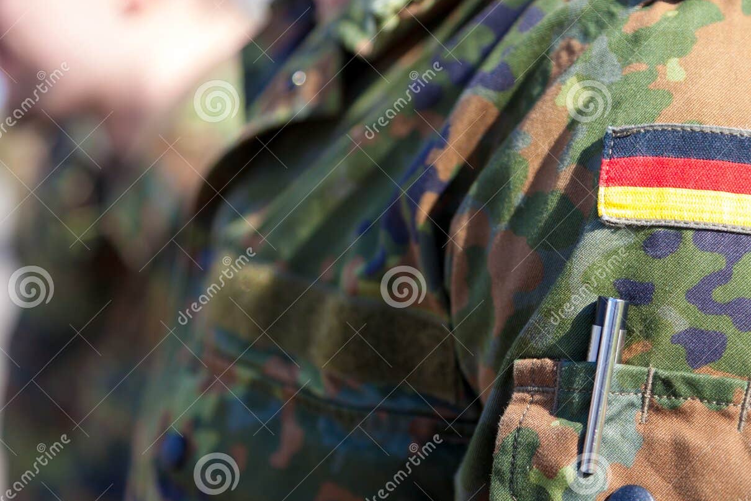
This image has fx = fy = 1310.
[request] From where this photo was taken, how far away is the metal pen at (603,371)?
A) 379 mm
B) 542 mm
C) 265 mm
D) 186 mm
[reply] B)
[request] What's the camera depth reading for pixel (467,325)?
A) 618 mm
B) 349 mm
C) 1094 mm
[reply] A)
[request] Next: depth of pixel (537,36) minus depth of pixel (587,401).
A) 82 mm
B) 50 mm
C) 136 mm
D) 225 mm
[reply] A)
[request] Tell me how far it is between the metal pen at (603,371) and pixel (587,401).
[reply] 15 mm
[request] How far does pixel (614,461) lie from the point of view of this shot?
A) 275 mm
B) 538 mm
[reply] B)
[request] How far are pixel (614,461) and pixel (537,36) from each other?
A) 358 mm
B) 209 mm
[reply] B)
